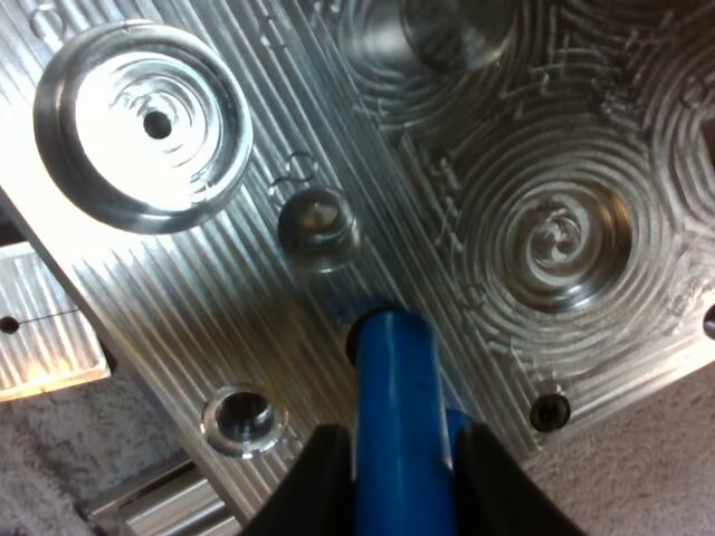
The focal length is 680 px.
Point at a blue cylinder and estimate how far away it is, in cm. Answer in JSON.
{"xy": [406, 480], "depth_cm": 9.9}
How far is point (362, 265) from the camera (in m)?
0.149
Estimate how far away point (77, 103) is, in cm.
13.3
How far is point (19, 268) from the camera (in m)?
0.166
